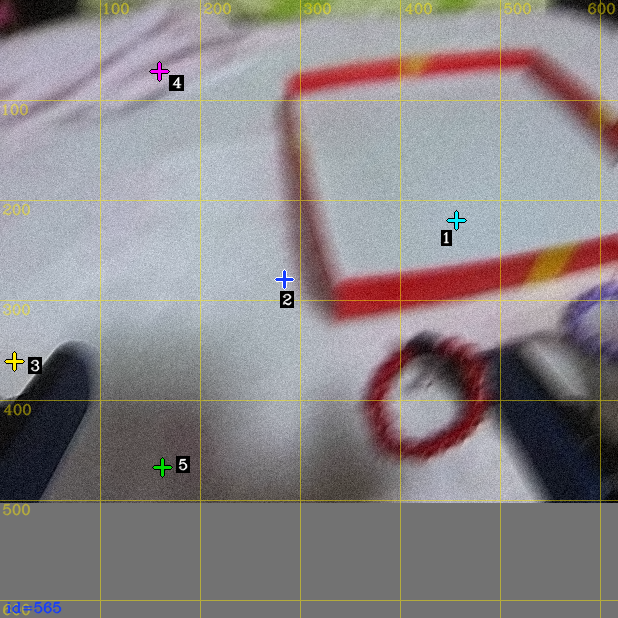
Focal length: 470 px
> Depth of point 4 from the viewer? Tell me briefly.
About 53.5 centimeters.
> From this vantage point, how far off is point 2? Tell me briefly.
Approximately 28.5 centimeters.
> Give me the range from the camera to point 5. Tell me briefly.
About 20.4 centimeters.
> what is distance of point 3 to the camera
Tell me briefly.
25.3 centimeters, roughly.
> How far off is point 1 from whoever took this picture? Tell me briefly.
Looks like 29.2 centimeters.
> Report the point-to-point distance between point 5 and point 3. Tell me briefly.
Best guess: 13.3 centimeters.
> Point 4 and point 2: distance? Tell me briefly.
About 38.9 centimeters apart.
